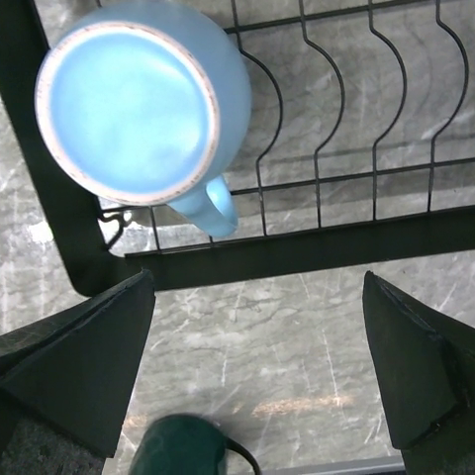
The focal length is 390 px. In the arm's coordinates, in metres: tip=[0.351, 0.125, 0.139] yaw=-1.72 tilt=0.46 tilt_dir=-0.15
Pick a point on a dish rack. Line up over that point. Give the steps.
Dish rack: at (8, 25)
Spot straight below the gripper: (263, 188)
Error right in the image ≈ -0.114 m
Error up in the image ≈ 0.094 m
Image right, in the arm's axes = (cos(yaw), sin(yaw)) = (cos(-1.72), sin(-1.72)) = (-0.149, -0.989)
Image up, in the arm's axes = (-sin(yaw), cos(yaw)) = (0.989, -0.149)
Move = error right × image right + error up × image up = -0.114 × (-0.149, -0.989) + 0.094 × (0.989, -0.149) = (0.110, 0.099) m
New position = tip + move = (0.351, 0.125) + (0.110, 0.099) = (0.461, 0.224) m
Distance to move = √(0.110² + 0.099²) = 0.148 m
Lined up already (within 0.02 m)? 0.148 ≥ 0.02, so no
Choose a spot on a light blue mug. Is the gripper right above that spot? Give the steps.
Light blue mug: at (144, 88)
Spot straight below the gripper: (263, 188)
Error right in the image ≈ -0.033 m
Error up in the image ≈ 0.070 m
Image right, in the arm's axes = (cos(yaw), sin(yaw)) = (cos(-1.72), sin(-1.72)) = (-0.149, -0.989)
Image up, in the arm's axes = (-sin(yaw), cos(yaw)) = (0.989, -0.149)
Move = error right × image right + error up × image up = -0.033 × (-0.149, -0.989) + 0.070 × (0.989, -0.149) = (0.074, 0.022) m
New position = tip + move = (0.351, 0.125) + (0.074, 0.022) = (0.425, 0.147) m
Distance to move = √(0.074² + 0.022²) = 0.077 m
Lined up (within 0.02 m)? 0.077 ≥ 0.02, so no
